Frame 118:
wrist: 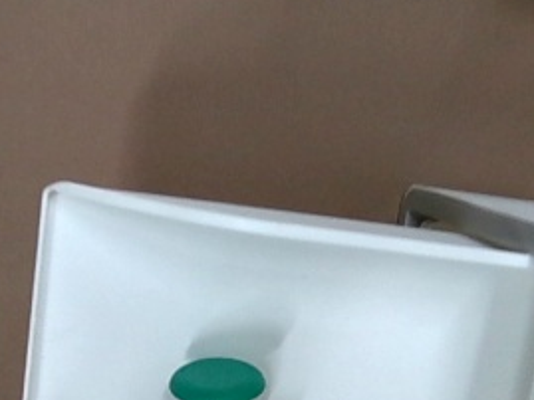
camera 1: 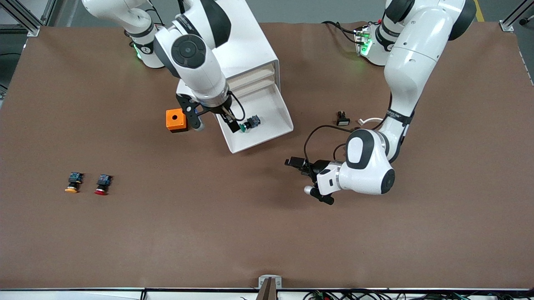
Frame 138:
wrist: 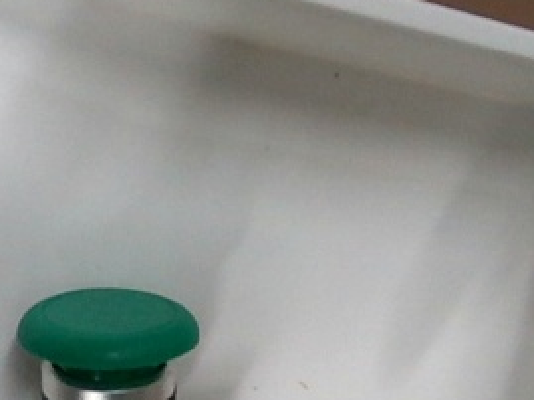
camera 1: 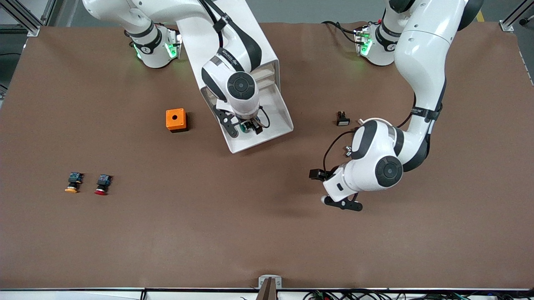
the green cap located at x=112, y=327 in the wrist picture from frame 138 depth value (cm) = 15.9
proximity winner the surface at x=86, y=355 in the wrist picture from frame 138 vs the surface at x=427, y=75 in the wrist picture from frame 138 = surface at x=86, y=355 in the wrist picture from frame 138
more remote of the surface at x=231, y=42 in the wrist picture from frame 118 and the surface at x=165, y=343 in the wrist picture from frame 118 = surface at x=231, y=42 in the wrist picture from frame 118
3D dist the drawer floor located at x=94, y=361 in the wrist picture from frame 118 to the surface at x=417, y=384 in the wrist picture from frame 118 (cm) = 13.9
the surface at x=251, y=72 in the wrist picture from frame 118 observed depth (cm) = 38.5
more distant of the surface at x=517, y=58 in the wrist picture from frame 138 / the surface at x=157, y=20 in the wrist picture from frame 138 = surface at x=157, y=20 in the wrist picture from frame 138
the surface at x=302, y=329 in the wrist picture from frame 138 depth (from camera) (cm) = 19.4
